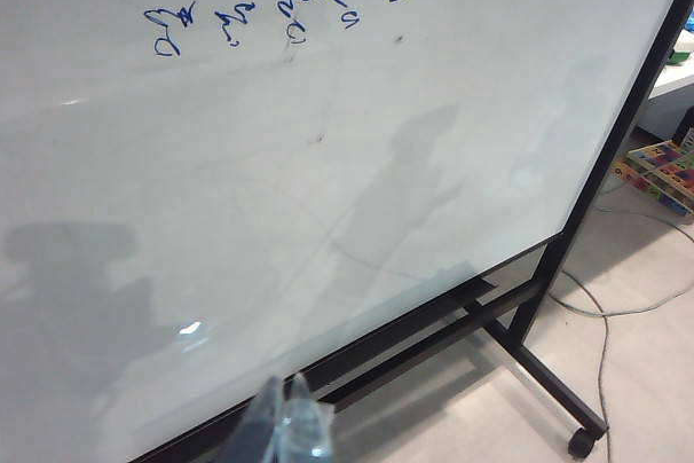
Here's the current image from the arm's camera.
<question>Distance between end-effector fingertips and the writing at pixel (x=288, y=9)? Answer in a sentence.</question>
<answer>I'd put it at 14.1 inches.</answer>
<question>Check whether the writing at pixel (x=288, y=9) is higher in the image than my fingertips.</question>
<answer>Yes.</answer>
